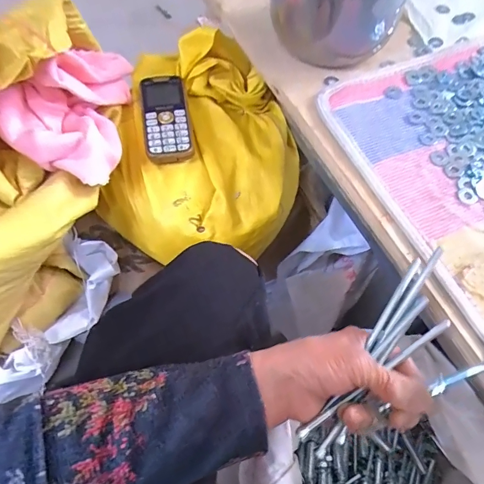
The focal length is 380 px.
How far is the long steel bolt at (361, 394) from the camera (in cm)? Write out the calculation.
Edge pixels: (297, 436), (450, 326)
Real size across the view ~ 14.7 cm
Size in pixels = sqrt((450 - 297)**2 + (436 - 326)**2) = 188 px
Depth = focal length * real size / size in pixels = 380 * 14.7 / 188 = 29.7 cm
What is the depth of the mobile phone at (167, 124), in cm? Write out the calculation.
Edge pixels: (158, 76), (171, 163)
Real size across the view ~ 11.3 cm
Size in pixels = sqrt((171 - 158)**2 + (163 - 76)**2) = 88 px
Depth = focal length * real size / size in pixels = 380 * 11.3 / 88 = 48.8 cm
